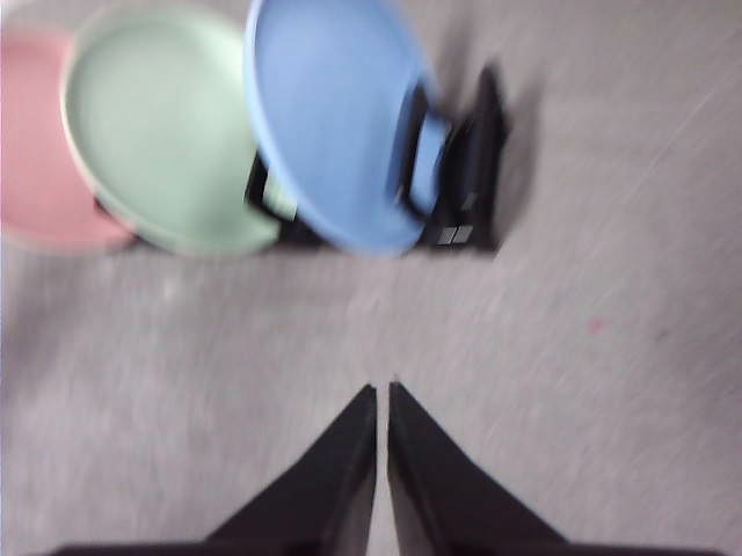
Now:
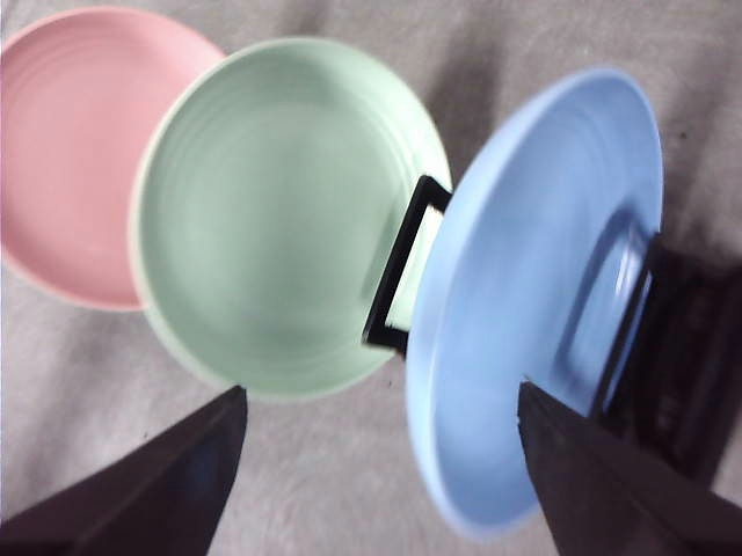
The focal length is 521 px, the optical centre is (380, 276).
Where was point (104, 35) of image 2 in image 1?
[42, 49]
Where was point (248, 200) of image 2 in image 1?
[151, 113]
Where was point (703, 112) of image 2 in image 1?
[460, 48]
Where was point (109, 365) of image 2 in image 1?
[36, 345]
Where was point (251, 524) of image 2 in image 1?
[173, 422]
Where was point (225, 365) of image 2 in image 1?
[138, 212]
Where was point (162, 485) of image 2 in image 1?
on the gripper
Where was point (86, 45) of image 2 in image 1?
[28, 56]
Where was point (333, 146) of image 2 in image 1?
[214, 88]
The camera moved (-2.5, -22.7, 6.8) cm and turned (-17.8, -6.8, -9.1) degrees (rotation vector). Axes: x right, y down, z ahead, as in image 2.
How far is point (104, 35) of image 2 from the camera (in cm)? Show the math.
In image 1: (42, 49)
Lens distortion: small
Corrected for the turn = (42, 49) rotated by (17.8, 6.8, 9.1) degrees = (118, -214)
Shift in y = -214 - 35 = -249 px
Pixels from centre = -214 - 276 = -490 px
Depth = (focal length * move down - pixels from centre * move ahead) / shift = (521 * (-22.7) - (-490) * 6.8) / (-249) = (-11826.7 - (-3332)) / (-249) = -8494.7 / (-249) = 34.1 cm
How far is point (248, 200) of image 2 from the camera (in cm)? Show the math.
In image 1: (151, 113)
Lens distortion: small
Corrected for the turn = (151, 113) rotated by (17.8, 6.8, 9.1) degrees = (235, -114)
Shift in y = -114 - 200 = -314 px
Pixels from centre = -114 - 276 = -390 px
Depth = (focal length * move down - pixels from centre * move ahead) / shift = (521 * (-22.7) - (-390) * 6.8) / (-314) = (-11826.7 - (-2652)) / (-314) = -9174.7 / (-314) = 29.2 cm
